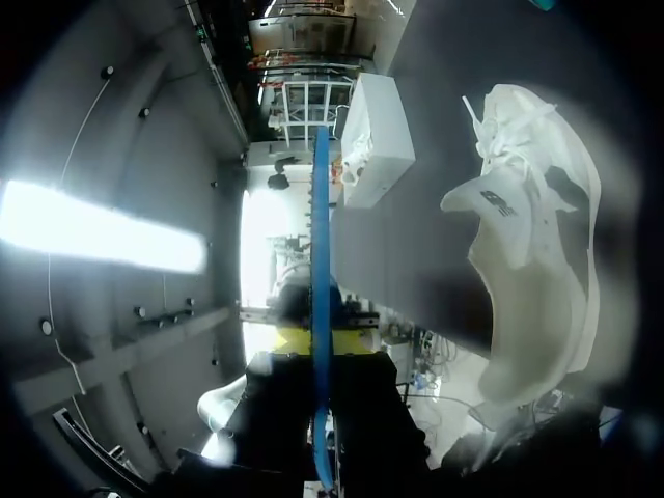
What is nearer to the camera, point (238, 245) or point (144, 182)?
point (144, 182)

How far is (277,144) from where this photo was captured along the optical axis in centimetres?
491.7

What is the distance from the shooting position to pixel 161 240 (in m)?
2.386

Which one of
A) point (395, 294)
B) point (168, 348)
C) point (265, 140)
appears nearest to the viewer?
point (395, 294)

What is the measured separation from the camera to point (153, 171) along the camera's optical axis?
209.5cm

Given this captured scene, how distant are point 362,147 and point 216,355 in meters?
4.635

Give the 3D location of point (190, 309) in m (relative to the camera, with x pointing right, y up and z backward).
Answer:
(-2.295, -0.994, -3.162)

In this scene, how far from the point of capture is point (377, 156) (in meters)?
0.422

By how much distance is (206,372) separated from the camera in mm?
3153

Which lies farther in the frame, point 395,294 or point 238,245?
point 238,245

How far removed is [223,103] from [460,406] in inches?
216.73

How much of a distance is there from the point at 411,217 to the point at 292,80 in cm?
351.2

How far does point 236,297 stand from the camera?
15.023 feet

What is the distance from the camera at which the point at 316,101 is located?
370.0cm

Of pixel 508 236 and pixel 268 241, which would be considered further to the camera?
pixel 268 241

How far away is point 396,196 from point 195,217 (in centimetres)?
379.9

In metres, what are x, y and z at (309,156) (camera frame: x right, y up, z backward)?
(-0.355, 2.295, -4.922)

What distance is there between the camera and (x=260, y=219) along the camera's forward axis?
16.122 feet

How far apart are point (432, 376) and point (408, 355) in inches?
12.74

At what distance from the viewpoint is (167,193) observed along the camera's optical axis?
8.219ft

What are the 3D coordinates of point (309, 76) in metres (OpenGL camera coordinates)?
(-0.235, 2.801, -2.672)

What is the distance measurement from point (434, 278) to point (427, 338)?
5.071ft

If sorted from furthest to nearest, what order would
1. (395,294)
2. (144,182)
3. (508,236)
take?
(144,182), (395,294), (508,236)
